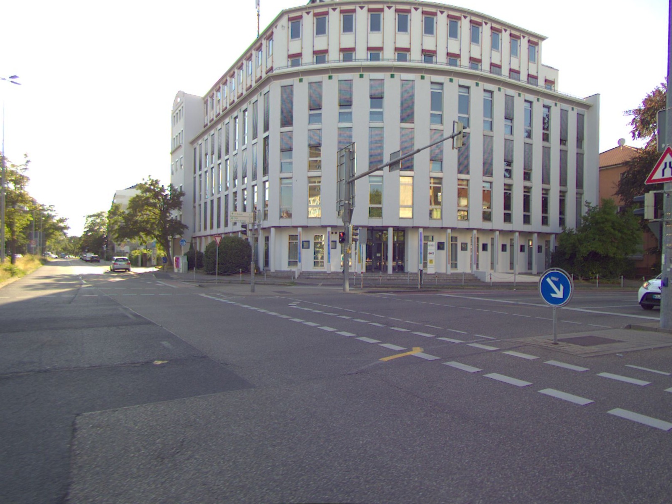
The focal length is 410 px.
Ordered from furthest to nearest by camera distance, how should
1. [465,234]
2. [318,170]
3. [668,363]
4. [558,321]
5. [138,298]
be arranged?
[465,234] > [318,170] > [138,298] > [558,321] > [668,363]

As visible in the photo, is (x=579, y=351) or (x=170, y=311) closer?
(x=579, y=351)

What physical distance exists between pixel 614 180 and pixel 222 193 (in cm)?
4049

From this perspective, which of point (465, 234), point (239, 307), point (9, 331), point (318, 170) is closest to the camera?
point (9, 331)

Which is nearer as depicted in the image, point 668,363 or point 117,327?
point 668,363

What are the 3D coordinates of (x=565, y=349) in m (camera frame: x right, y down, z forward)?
(3.80, 1.56, 6.97)

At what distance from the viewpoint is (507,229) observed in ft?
124

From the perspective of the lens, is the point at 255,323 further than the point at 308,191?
No

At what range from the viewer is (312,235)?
34.3m

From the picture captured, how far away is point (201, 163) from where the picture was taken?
162 ft

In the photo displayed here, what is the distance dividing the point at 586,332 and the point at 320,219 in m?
25.3

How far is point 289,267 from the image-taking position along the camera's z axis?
2861 cm

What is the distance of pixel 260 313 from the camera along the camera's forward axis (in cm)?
1039

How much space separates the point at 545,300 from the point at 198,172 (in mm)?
49481

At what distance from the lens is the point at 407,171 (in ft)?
107

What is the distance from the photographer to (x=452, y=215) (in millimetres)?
33309

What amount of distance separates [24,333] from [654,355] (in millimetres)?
10548

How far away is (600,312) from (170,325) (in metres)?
12.0

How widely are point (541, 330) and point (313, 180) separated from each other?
25.8 metres

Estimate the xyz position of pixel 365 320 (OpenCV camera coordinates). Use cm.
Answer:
(68, 153, 959)

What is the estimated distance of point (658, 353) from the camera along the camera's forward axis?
22.4 ft

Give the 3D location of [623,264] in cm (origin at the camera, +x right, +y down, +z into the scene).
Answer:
(2741, 115, 4040)

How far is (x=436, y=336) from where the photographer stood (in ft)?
25.7
